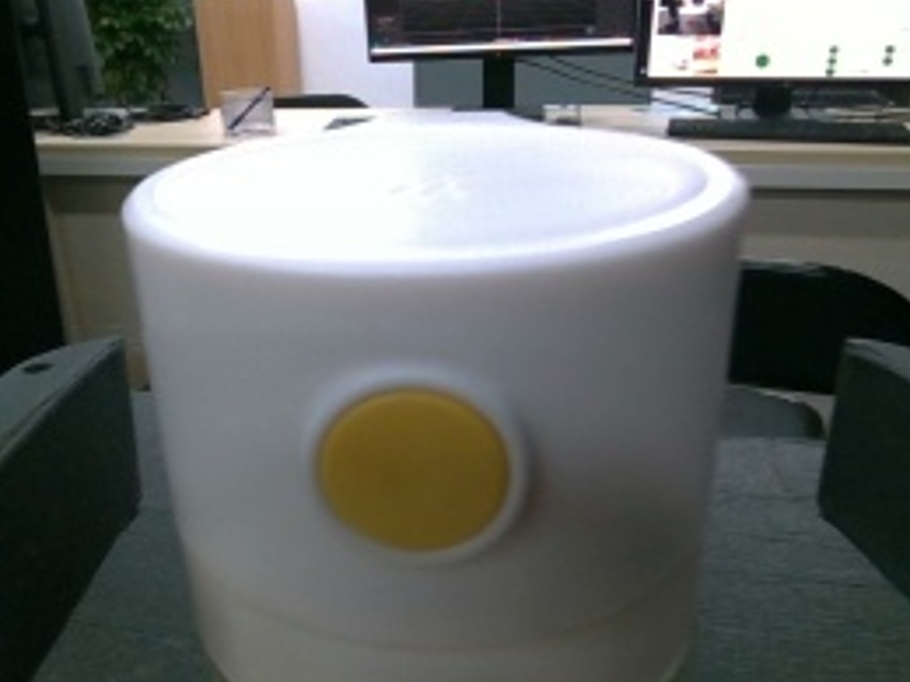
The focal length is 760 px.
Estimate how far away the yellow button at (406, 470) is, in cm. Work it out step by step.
Physical size ≈ 1.4 cm
Edges: (316, 470), (509, 470)
Size in the image = 509 - 316 = 193 px
Depth = focal length · physical size / size in the image = 760 · 1.4 / 193 = 5.5 cm
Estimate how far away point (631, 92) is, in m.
1.751
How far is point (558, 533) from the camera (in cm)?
5.8
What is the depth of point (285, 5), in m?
4.285
